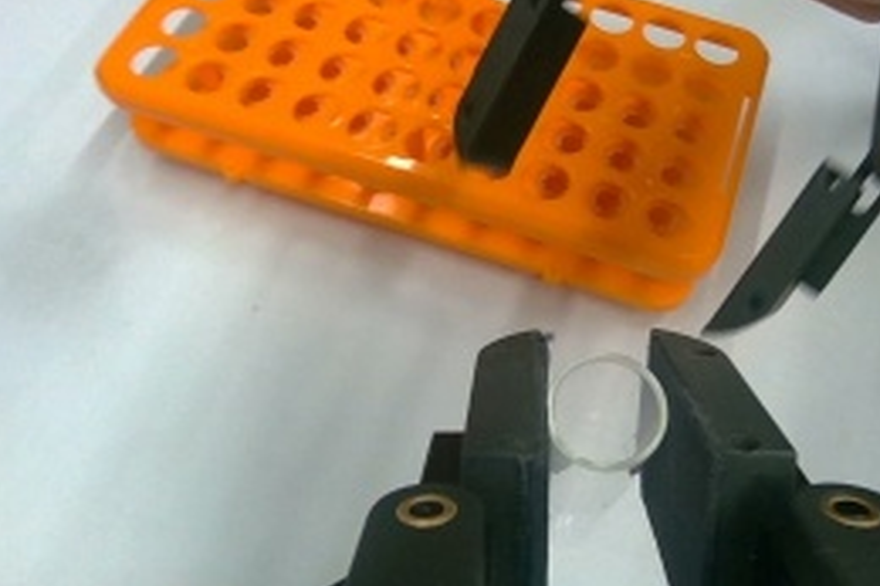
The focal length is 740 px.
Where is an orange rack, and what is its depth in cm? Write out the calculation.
Pixel: (286, 66)
Edges: (147, 7), (735, 181)
Apparent size = sqrt((735 - 147)^2 + (181 - 7)^2) = 613 px
Real size ≈ 23.7 cm
Depth = focal length * real size / apparent size = 740 * 23.7 / 613 = 28.6 cm
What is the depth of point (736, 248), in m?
0.314
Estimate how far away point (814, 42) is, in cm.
36.9
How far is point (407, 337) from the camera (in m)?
0.287
